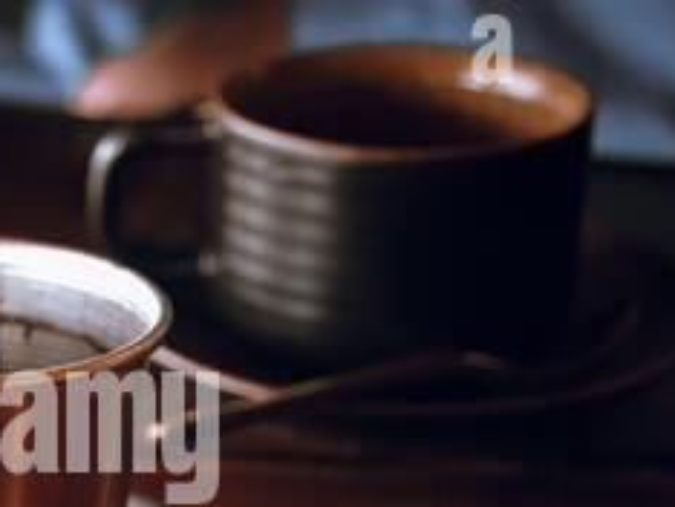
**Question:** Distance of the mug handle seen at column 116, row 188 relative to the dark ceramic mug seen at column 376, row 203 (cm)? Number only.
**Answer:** 9.0

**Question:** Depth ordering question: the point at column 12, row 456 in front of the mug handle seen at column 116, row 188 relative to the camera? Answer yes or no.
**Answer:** yes

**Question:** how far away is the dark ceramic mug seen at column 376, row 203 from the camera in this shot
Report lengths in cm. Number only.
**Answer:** 52.4

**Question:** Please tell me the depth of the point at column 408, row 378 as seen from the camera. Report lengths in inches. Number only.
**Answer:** 20.3

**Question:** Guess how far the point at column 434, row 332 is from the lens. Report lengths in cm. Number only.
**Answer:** 53.1

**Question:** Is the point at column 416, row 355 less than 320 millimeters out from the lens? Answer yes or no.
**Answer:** no

